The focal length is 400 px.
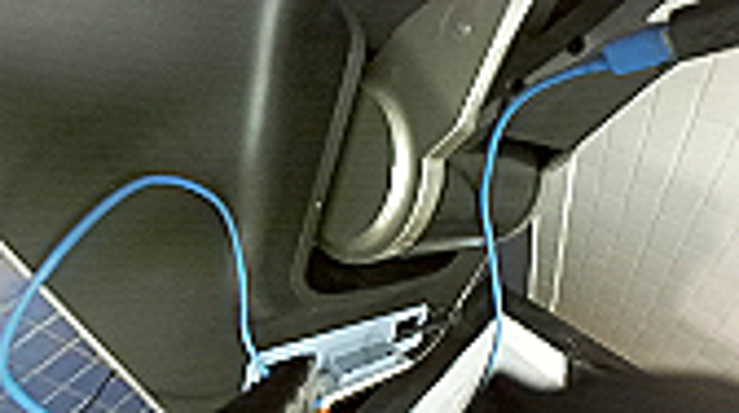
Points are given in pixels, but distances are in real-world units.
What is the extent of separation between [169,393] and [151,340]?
0.04 meters

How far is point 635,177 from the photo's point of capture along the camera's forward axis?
1051 mm

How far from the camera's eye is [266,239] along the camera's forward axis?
261 millimetres

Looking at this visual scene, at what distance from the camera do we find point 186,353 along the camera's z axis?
0.25 metres

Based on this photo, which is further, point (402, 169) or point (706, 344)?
point (706, 344)

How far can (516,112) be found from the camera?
228mm

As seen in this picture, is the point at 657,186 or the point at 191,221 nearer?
the point at 191,221

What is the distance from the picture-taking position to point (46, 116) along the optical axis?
17.1cm

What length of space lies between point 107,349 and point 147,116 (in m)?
0.13

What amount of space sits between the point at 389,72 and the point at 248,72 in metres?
0.08

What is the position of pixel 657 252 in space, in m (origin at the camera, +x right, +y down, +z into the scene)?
(0.849, 0.101, 1.139)

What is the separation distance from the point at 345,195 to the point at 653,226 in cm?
118.3

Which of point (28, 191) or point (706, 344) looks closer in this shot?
point (28, 191)

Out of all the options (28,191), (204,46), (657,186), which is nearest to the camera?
(28,191)

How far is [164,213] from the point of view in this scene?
0.714ft

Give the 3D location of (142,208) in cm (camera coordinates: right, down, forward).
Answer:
(-11.7, -0.5, 20.9)

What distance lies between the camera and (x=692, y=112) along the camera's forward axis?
853mm

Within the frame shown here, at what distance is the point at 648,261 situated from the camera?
1182mm

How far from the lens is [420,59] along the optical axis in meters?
0.21

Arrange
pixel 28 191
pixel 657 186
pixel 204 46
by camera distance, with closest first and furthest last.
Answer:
pixel 28 191 < pixel 204 46 < pixel 657 186

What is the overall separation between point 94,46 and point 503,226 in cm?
27.0

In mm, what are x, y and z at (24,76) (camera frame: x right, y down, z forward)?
(-140, -58, 162)

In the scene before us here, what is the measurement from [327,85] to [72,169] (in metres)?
0.13
